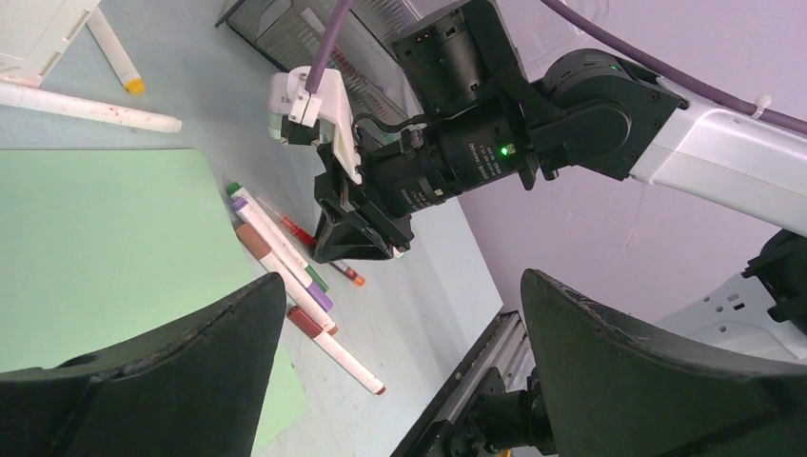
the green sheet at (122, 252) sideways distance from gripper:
Left: 16.9 centimeters.
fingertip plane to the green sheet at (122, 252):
6.4 centimeters.
